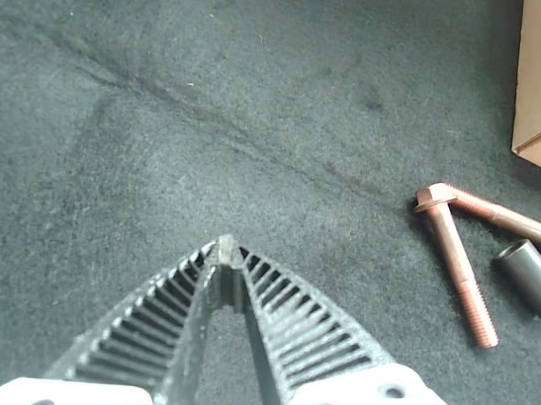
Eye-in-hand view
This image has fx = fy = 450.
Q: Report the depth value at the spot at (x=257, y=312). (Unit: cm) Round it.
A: 10 cm or so.
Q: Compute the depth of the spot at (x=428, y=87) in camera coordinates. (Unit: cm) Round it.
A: Estimated at 24 cm.
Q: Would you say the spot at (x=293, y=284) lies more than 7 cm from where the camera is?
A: Yes
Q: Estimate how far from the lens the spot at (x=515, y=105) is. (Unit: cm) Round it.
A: Approximately 26 cm.
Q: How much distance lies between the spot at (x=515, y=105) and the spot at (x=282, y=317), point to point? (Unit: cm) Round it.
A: I get 23 cm.
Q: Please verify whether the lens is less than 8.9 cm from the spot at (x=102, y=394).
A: Yes
